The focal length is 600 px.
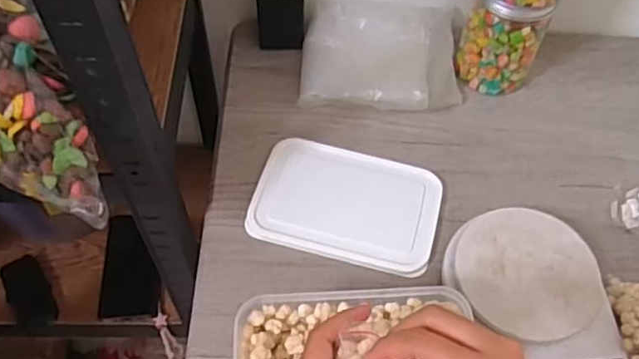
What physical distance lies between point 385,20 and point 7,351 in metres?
0.849

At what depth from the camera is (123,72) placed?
443 mm

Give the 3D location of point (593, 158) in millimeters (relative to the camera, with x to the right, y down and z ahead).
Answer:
(311, -24, 665)

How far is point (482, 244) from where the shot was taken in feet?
1.833

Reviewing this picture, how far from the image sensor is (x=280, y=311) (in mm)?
468

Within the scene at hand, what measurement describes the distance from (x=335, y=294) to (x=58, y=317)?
517 mm

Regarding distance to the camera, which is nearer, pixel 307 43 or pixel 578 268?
pixel 578 268

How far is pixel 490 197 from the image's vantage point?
63.8 cm

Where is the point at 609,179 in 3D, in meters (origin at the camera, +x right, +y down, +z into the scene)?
(0.317, 0.000, 0.640)

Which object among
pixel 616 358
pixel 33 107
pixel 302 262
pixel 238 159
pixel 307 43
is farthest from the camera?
pixel 307 43

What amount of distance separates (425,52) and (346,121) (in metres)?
0.124

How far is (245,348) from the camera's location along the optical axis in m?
0.449

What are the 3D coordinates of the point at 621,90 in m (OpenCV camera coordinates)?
(0.376, -0.110, 0.733)

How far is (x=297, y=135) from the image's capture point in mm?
682

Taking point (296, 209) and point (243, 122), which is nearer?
point (296, 209)

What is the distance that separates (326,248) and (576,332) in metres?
0.243

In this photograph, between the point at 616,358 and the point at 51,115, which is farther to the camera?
the point at 616,358

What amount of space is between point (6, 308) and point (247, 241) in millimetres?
448

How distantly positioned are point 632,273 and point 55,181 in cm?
54.0

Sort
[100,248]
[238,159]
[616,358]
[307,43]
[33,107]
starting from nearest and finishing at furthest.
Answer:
[33,107] < [616,358] < [238,159] < [307,43] < [100,248]

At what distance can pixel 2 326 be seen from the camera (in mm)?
847

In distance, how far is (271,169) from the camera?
628 millimetres

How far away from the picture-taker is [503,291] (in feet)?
1.732
